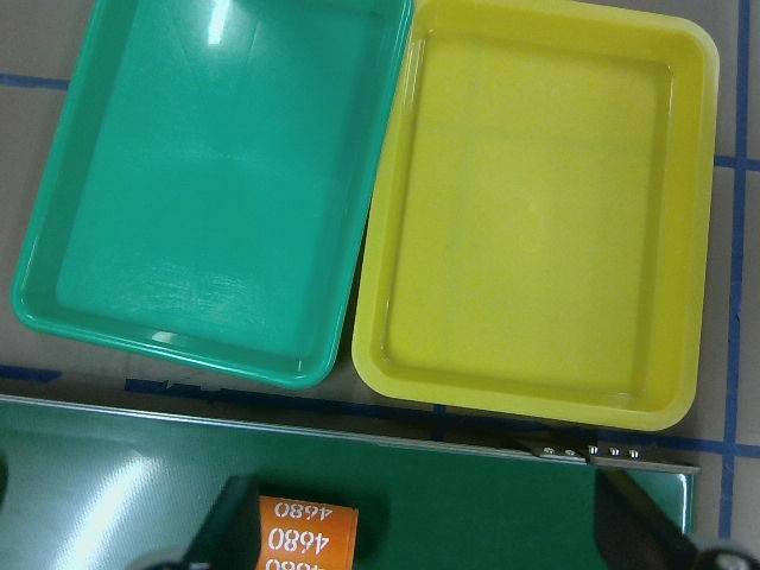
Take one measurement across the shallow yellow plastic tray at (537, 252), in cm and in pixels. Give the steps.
Real size ≈ 25.7 cm
Edges: (375, 186), (706, 228)
Size in the image = sqrt((706 - 375)^2 + (228 - 186)^2) = 334 px
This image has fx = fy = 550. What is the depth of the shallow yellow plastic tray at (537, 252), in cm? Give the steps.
Depth = focal length * real size / size in the image = 550 * 25.7 / 334 = 42.3 cm
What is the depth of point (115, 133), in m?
0.45
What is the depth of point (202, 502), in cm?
36.1
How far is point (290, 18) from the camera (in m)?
0.46
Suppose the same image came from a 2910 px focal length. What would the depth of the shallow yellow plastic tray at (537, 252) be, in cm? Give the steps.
Depth = focal length * real size / size in the image = 2910 * 25.7 / 334 = 223.9 cm
